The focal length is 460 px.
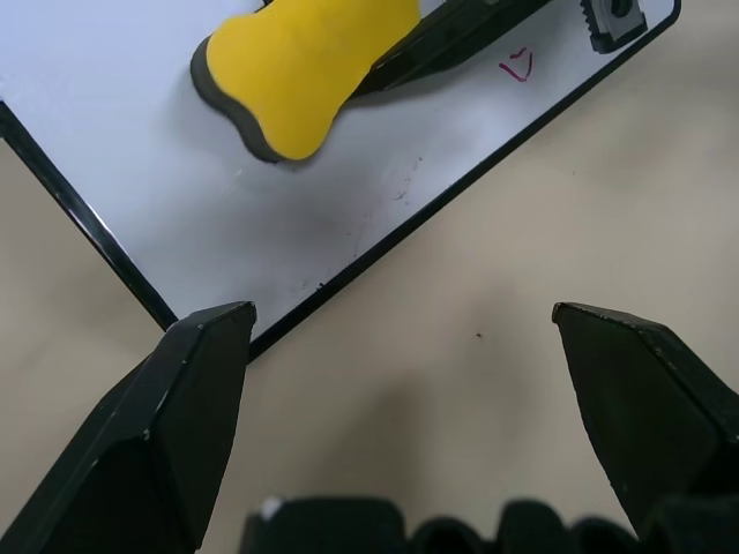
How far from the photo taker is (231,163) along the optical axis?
0.403 feet

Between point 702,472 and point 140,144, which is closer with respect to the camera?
point 702,472

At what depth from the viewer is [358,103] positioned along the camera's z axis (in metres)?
0.139

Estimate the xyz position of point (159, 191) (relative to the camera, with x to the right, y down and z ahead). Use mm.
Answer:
(-53, -22, 114)

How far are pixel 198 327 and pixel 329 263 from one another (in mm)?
67

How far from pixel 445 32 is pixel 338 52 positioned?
3.1 cm

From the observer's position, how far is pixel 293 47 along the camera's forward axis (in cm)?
11.6

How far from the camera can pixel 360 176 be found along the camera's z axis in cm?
14.1

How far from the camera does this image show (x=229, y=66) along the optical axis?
0.109 metres

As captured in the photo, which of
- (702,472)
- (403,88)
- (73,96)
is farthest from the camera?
(403,88)

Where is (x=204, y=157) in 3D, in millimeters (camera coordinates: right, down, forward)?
(-43, -32, 120)

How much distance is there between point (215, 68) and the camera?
0.108 m

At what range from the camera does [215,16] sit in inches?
4.67

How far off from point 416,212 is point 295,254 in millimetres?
46

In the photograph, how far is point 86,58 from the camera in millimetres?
105

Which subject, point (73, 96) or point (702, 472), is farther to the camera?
point (73, 96)

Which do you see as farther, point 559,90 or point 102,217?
point 559,90

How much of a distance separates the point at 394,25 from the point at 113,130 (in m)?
0.080

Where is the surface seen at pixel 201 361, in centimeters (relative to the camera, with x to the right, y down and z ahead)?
(-2.6, 1.3, 7.1)

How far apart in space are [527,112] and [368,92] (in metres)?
0.071

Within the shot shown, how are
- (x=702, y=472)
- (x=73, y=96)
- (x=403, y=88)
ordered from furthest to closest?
(x=403, y=88) → (x=73, y=96) → (x=702, y=472)

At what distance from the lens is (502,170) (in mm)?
173
